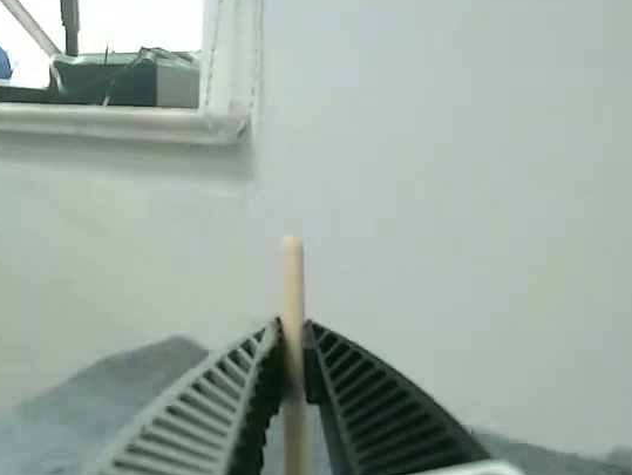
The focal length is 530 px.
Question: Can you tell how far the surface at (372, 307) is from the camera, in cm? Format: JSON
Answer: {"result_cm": 53.9}

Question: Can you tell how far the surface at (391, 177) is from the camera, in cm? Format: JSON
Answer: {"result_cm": 51.5}

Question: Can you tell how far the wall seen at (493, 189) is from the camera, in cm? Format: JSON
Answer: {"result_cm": 47.2}

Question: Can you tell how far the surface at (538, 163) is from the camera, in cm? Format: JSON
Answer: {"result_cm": 45.1}

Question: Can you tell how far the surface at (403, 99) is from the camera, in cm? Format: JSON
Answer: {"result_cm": 50.0}

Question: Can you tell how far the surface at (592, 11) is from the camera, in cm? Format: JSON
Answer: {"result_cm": 41.9}

